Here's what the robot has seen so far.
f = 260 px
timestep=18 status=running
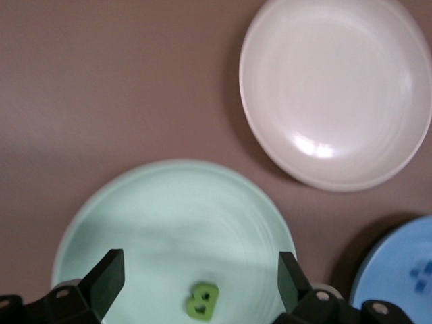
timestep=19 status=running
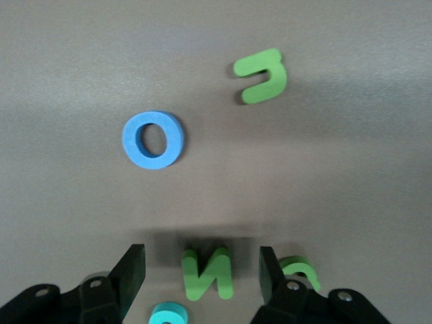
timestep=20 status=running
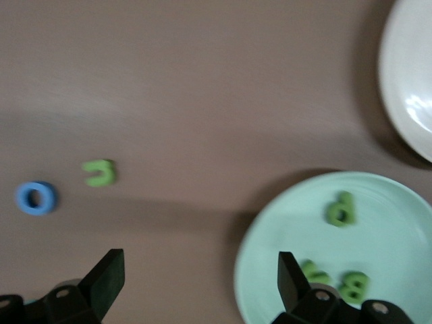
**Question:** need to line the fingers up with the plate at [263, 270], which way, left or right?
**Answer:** Right.

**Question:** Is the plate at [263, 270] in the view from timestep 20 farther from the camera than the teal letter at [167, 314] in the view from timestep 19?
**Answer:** Yep.

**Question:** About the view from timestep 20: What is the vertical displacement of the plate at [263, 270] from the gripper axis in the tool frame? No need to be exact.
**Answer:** 49 mm down.

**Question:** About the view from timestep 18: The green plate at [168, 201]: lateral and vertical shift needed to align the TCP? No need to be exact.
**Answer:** 31 mm to the left, then 26 mm up.

